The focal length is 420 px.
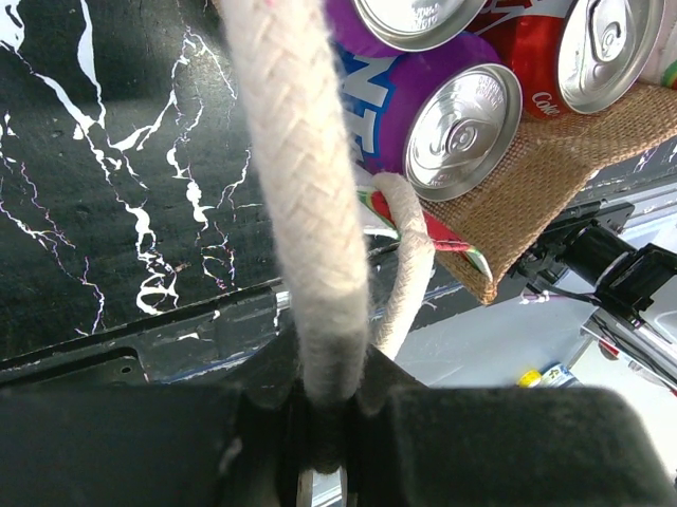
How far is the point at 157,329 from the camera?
30.2 centimetres

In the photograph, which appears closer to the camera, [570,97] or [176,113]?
[570,97]

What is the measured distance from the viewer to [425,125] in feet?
0.476

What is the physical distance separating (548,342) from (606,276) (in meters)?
0.326

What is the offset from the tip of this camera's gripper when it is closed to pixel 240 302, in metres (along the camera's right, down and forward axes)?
(-0.069, 0.017, 0.176)

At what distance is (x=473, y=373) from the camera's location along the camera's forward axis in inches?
26.11

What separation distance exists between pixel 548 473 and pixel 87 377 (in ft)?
1.103

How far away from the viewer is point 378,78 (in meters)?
0.149

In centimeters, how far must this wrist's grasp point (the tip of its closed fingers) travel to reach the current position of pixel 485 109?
9.5

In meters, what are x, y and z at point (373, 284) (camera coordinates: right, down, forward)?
(0.041, 0.027, 0.393)

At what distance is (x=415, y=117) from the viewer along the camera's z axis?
14.2cm

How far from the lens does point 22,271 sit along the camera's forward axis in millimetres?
228

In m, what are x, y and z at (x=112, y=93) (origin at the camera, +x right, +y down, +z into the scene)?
(-0.104, -0.078, 0.195)

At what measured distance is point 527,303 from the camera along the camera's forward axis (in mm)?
586

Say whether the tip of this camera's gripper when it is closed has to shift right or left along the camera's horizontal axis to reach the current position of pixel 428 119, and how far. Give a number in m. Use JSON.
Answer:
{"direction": "right", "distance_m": 0.036}

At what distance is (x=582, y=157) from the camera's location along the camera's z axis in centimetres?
16.6

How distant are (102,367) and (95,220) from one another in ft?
0.417

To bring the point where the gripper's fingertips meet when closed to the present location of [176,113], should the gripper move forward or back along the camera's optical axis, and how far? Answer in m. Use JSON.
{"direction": "forward", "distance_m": 0.065}

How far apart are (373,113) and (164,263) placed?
17.8cm

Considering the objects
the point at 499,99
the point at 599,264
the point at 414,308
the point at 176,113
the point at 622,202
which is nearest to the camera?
the point at 414,308

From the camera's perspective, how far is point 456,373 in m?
0.627

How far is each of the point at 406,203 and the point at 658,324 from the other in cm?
40.5

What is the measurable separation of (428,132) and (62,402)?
139 mm

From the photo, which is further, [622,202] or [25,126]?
[622,202]

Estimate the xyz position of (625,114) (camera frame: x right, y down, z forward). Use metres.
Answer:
(0.128, -0.061, 0.177)

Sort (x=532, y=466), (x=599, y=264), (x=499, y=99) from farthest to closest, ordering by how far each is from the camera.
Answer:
(x=599, y=264) > (x=499, y=99) > (x=532, y=466)

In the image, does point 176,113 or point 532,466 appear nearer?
point 532,466
